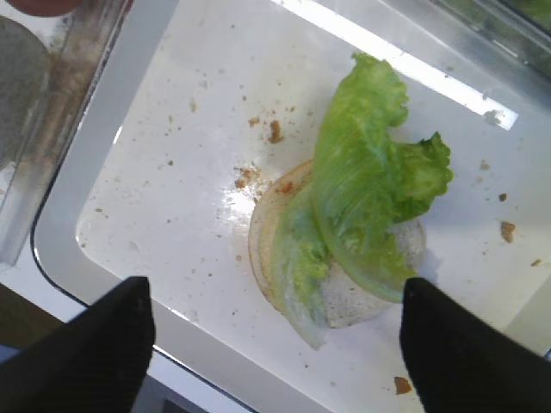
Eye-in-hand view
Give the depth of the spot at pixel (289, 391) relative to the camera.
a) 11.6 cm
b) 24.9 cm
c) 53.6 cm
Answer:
b)
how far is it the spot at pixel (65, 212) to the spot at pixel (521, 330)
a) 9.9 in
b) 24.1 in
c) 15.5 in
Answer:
a)
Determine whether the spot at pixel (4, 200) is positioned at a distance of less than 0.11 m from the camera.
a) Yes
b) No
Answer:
b)
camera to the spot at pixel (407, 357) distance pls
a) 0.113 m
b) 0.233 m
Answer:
a)
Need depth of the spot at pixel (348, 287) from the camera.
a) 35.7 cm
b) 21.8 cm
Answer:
b)
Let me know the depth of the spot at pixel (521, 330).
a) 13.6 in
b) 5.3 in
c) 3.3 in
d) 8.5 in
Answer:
d)
